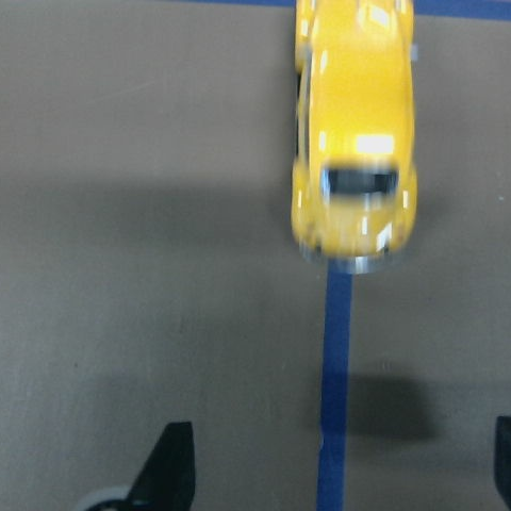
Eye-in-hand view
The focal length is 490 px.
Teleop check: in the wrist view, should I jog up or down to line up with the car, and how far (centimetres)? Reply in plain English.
Estimate: 12.7 cm up.
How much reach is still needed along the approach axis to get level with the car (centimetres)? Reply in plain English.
Roughly 4.0 cm ahead of the tips.
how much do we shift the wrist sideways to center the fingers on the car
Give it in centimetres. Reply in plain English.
That's 0.3 cm to the right.
